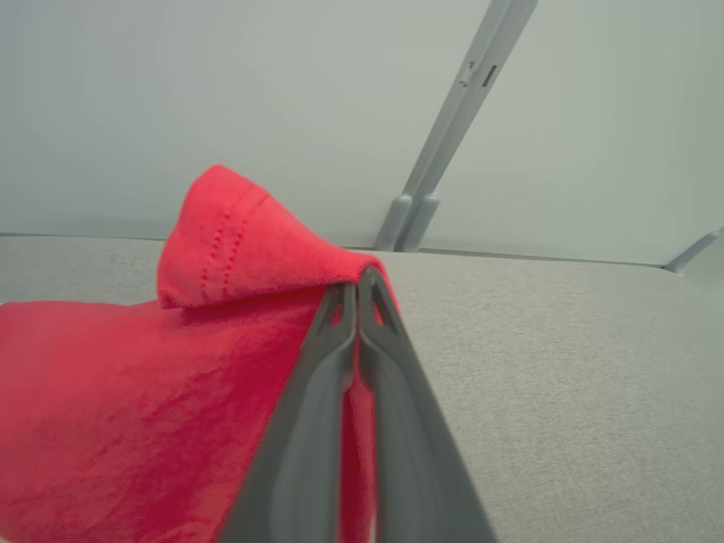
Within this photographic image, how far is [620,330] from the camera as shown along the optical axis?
494mm

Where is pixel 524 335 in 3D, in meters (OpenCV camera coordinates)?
(0.184, 0.072, 0.425)

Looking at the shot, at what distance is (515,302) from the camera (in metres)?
0.46

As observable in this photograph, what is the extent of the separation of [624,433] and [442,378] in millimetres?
204

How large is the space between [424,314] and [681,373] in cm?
36.3

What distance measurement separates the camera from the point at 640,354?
475 mm

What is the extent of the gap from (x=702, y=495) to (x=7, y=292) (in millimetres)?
666

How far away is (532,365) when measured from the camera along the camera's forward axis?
398 millimetres

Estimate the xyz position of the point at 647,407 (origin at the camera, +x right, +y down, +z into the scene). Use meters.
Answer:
(0.317, 0.151, 0.415)

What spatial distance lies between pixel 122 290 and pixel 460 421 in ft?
1.03

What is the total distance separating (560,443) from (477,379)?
0.09 metres

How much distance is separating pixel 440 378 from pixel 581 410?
157 millimetres

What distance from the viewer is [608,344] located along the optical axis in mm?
467

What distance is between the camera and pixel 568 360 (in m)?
0.42

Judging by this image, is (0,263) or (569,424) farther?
(569,424)

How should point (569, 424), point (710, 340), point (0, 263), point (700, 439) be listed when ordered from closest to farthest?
point (0, 263)
point (569, 424)
point (700, 439)
point (710, 340)

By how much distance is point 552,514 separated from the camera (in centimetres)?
29.9

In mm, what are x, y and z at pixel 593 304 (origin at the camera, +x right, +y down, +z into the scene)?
(316, 45, 514)

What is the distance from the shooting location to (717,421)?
0.45m

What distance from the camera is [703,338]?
21.80 inches

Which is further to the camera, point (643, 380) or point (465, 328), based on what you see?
point (643, 380)

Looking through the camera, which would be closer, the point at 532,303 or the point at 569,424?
the point at 569,424

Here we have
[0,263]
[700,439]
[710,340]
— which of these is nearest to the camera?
[0,263]
